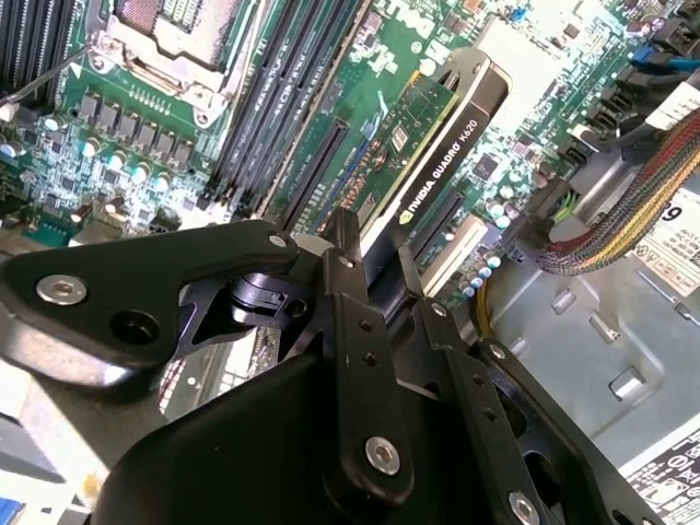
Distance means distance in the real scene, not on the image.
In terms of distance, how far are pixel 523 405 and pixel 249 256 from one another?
0.074 m

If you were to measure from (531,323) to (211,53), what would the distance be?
0.226 m

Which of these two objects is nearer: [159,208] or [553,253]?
[553,253]

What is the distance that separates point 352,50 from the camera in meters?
0.220

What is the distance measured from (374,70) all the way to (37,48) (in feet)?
0.555

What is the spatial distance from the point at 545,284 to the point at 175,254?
222 mm

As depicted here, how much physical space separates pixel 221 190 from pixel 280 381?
19.5 cm

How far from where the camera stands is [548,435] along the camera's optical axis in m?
0.096

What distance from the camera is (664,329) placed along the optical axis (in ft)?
0.587

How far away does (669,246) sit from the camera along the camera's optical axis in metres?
0.193

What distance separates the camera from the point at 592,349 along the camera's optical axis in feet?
0.673

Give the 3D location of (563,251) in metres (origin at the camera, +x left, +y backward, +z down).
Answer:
(-0.100, -0.200, -0.005)

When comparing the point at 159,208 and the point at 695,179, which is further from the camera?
the point at 159,208

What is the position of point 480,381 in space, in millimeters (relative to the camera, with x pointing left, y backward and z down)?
(-28, -93, 26)

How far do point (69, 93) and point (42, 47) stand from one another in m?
0.023

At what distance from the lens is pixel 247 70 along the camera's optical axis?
22.2cm

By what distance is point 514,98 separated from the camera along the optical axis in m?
0.229

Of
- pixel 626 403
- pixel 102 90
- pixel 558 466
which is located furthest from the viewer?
pixel 102 90

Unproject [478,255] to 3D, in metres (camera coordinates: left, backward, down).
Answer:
(-0.084, -0.281, -0.004)

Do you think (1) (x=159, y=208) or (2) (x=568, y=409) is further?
(1) (x=159, y=208)

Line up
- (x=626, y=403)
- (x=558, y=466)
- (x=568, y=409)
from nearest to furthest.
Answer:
(x=558, y=466), (x=626, y=403), (x=568, y=409)

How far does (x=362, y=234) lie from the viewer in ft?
0.449

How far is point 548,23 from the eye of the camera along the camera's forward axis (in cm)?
21.7
